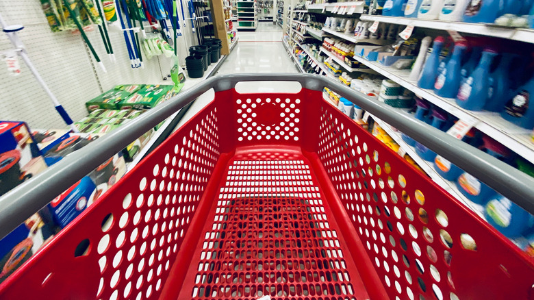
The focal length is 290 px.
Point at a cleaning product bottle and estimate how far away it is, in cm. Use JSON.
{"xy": [476, 184], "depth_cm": 90.2}
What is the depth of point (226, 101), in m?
1.05
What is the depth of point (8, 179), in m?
0.84
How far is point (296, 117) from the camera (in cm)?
113.5
